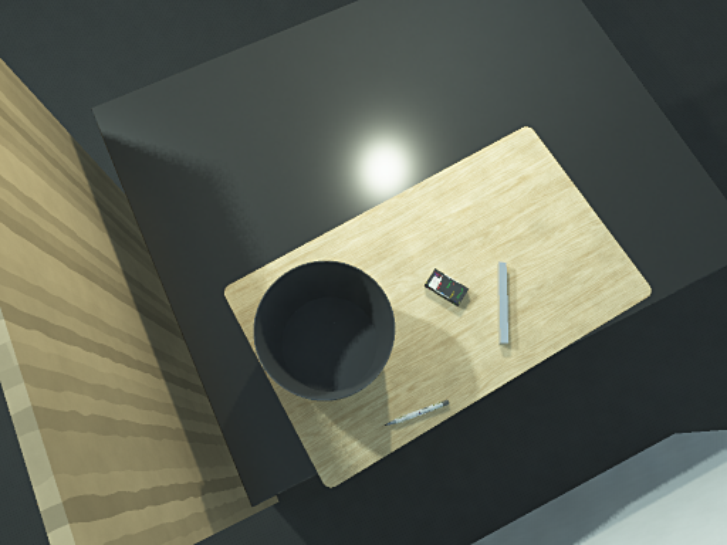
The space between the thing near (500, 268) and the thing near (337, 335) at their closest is 19.1cm.
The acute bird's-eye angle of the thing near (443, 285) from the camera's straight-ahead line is 56 deg.
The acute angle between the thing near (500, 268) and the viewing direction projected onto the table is 4 deg.
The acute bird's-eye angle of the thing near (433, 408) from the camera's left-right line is 20 deg.
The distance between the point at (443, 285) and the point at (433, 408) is 20.5cm.
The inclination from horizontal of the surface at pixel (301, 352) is 0 deg.
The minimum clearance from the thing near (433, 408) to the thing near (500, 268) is 12.8cm.
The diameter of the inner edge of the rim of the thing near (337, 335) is 20.9cm.
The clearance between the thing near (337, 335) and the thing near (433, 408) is 7.5cm.
